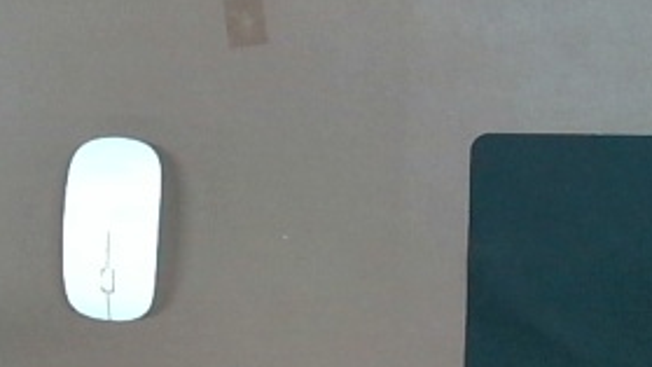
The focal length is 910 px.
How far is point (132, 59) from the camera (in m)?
0.550
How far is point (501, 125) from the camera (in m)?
0.548
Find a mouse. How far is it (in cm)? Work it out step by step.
Pixel: (111, 197)
Opposite edges: (106, 318), (116, 136)
Apparent size = sqrt((116 - 106)**2 + (318 - 136)**2) = 182 px
True size ~ 11.3 cm
Depth = focal length * true size / apparent size = 910 * 11.3 / 182 = 56.5 cm
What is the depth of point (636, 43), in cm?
53.9
